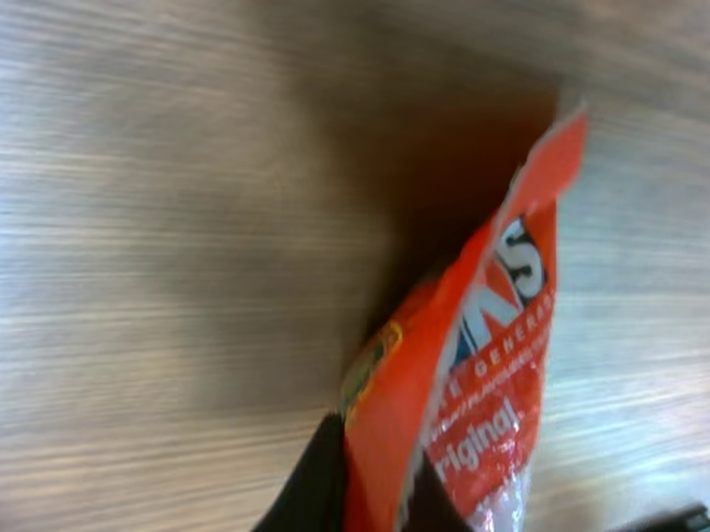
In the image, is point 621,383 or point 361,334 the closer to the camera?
point 361,334

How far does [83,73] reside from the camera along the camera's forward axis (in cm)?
8.2

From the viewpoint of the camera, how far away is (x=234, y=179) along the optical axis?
10.2 centimetres

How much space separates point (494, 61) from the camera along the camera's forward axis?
0.350 ft

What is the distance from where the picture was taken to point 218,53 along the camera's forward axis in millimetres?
87

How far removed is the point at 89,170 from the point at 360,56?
5.7 cm

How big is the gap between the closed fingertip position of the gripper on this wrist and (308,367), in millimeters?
49

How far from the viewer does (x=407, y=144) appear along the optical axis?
11.1 cm

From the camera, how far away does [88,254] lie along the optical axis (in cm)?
10.0

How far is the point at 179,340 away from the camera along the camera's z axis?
12.0 centimetres

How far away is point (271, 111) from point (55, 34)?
0.122 ft

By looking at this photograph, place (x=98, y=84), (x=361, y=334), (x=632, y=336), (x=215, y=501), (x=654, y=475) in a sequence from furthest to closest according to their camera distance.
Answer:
(x=654, y=475) → (x=632, y=336) → (x=215, y=501) → (x=361, y=334) → (x=98, y=84)

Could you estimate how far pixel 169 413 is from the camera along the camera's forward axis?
13.3 cm

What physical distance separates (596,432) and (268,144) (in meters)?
0.234

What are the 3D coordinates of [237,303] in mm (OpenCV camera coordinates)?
(-29, 9, 120)

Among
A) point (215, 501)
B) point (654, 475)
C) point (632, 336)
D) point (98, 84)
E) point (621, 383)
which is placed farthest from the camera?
point (654, 475)

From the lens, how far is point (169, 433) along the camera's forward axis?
137mm

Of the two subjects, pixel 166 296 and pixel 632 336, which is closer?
pixel 166 296

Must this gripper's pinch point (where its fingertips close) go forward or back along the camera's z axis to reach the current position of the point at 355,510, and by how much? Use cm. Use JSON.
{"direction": "back", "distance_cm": 3.0}

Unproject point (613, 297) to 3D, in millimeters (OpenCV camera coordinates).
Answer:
(98, 12, 179)

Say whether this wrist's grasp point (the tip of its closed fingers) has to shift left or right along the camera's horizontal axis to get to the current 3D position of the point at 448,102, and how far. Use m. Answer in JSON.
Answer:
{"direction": "right", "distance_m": 0.020}

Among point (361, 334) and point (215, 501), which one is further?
point (215, 501)

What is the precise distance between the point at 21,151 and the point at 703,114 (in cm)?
17.4

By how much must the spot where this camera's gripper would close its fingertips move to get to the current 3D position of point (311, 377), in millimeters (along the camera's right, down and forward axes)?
(-14, 0, 50)

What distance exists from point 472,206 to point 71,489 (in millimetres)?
138

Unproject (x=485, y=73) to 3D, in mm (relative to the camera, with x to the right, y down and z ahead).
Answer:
(30, -44, 108)

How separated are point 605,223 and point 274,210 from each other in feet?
0.356
